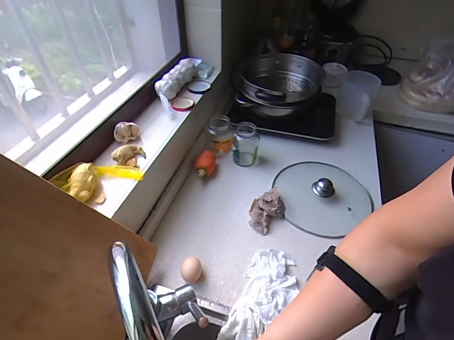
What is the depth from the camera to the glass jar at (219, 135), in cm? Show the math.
Opposite edges: (217, 115), (225, 154)
Real size across the line of sight ≈ 12.4 cm
Size in pixels = sqrt((225 - 217)^2 + (154 - 115)^2) = 40 px
Focal length ≈ 280 px
Distance = focal length * real size / size in pixels = 280 * 12.4 / 40 = 86.8 cm
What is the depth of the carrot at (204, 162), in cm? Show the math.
Opposite edges: (205, 149), (205, 176)
Real size across the line of sight ≈ 7.9 cm
Size in pixels = 176 - 149 = 27 px
Distance = focal length * real size / size in pixels = 280 * 7.9 / 27 = 81.9 cm
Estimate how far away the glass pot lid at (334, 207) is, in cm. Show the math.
Opposite edges: (283, 201), (373, 201)
Real size across the line of sight ≈ 24.2 cm
Size in pixels = 373 - 283 = 90 px
Distance = focal length * real size / size in pixels = 280 * 24.2 / 90 = 75.3 cm
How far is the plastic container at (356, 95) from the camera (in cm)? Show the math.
Opposite edges: (365, 71), (346, 118)
Real size across the line of sight ≈ 18.1 cm
Size in pixels = sqrt((365 - 346)^2 + (118 - 71)^2) = 51 px
Distance = focal length * real size / size in pixels = 280 * 18.1 / 51 = 99.4 cm
